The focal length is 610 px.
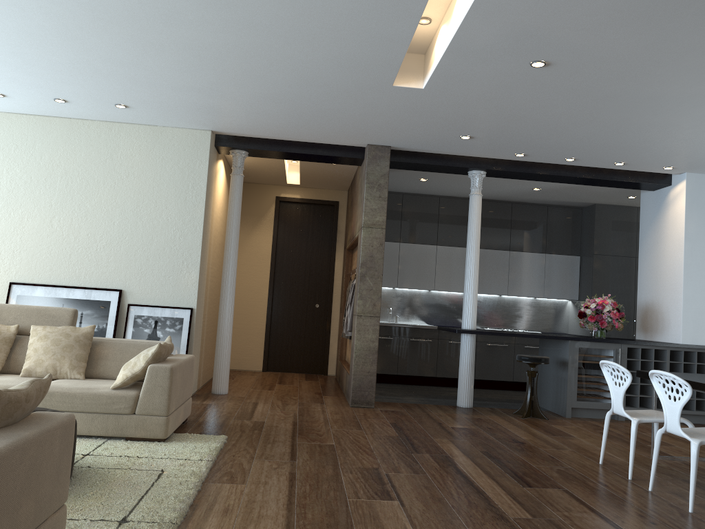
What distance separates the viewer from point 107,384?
4.72 m

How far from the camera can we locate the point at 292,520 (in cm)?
315

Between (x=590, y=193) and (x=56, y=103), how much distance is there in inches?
279

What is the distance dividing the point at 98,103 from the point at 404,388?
5.39 meters

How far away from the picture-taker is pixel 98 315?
6607mm

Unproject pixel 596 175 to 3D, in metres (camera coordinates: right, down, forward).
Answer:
(3.02, -1.09, 7.56)

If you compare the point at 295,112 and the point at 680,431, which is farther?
the point at 295,112

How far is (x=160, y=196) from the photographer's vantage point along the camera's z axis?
681cm

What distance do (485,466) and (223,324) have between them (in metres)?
3.73

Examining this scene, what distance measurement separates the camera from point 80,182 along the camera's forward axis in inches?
266

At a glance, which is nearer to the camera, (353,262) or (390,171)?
(390,171)

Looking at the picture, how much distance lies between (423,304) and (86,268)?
17.5 ft

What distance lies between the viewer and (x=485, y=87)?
5.06 m

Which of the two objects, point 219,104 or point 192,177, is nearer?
point 219,104

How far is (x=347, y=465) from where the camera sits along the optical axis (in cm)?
431

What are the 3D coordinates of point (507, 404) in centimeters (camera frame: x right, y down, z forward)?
(199, 180, 784)

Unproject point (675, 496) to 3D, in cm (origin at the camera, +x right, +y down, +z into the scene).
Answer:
(215, 155, 406)

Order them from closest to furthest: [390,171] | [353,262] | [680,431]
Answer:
1. [680,431]
2. [390,171]
3. [353,262]

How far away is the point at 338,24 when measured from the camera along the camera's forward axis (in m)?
4.10

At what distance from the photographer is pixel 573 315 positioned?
1008cm

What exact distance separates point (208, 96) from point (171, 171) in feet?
4.62

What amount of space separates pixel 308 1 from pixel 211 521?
10.0ft

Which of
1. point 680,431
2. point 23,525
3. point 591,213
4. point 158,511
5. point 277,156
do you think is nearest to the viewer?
point 23,525
